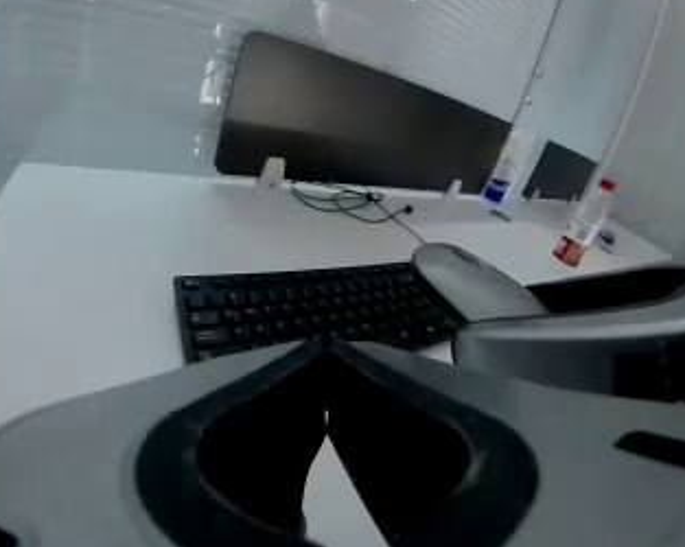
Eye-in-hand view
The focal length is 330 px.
more distant of the spot at pixel (33, 62) / the spot at pixel (565, 154): The spot at pixel (565, 154).
the spot at pixel (79, 171) vs the spot at pixel (629, 195) farther: The spot at pixel (629, 195).
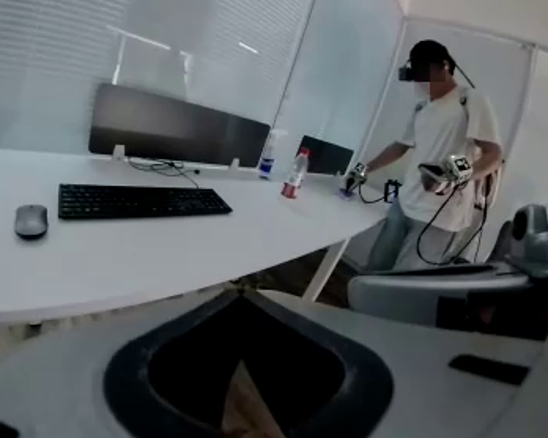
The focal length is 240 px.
more distant of the mouse @ (30, 224) / the keyboard @ (144, 202): The keyboard.
the spot at pixel (142, 37) vs the spot at pixel (314, 145) farther: The spot at pixel (314, 145).
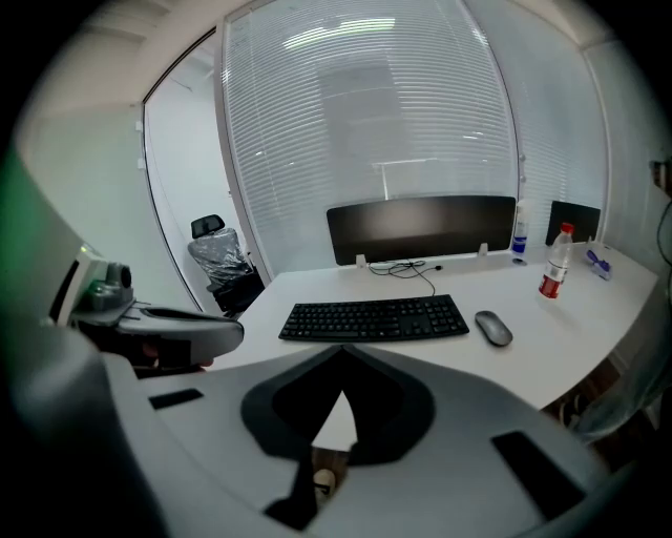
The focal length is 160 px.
more distant of the spot at pixel (318, 127) / the keyboard @ (375, 316): The spot at pixel (318, 127).
